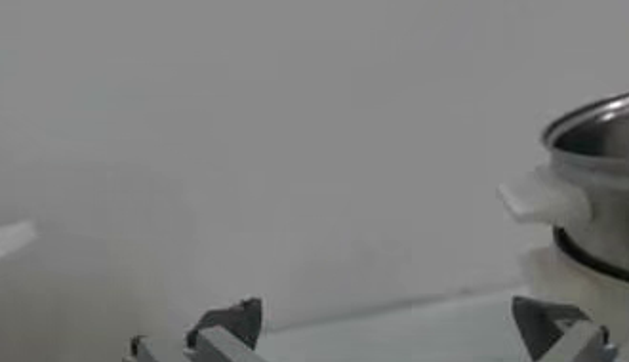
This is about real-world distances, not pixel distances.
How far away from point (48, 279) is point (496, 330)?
1.795 ft

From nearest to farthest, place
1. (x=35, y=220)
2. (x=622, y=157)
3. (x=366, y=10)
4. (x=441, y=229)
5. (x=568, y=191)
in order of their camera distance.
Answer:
1. (x=568, y=191)
2. (x=622, y=157)
3. (x=366, y=10)
4. (x=441, y=229)
5. (x=35, y=220)

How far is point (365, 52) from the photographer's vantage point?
687 mm

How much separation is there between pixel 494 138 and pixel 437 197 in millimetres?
93

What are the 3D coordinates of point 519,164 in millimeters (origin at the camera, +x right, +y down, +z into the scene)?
(233, -18, 696)

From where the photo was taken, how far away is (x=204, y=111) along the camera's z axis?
2.388 feet

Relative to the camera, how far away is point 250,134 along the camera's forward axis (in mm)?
728

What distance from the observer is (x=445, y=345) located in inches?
25.10

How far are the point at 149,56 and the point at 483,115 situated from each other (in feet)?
1.253

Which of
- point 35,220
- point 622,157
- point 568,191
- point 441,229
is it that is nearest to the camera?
point 568,191

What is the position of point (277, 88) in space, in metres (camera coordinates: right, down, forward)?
(-0.041, -0.104, 0.710)

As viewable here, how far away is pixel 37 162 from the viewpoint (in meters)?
0.769

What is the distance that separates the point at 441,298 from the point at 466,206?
0.115 m

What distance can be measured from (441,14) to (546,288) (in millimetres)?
362

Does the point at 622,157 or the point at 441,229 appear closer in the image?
the point at 622,157

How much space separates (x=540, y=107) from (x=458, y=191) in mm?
131

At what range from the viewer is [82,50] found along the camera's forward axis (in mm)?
727

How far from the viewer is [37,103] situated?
2.458 ft

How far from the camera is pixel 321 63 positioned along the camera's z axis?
2.285 ft

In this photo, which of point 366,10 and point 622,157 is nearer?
point 622,157

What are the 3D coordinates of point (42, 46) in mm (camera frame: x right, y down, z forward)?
(-309, -154, 731)

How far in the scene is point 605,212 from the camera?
1.140ft

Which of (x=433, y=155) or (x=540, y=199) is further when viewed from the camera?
(x=433, y=155)
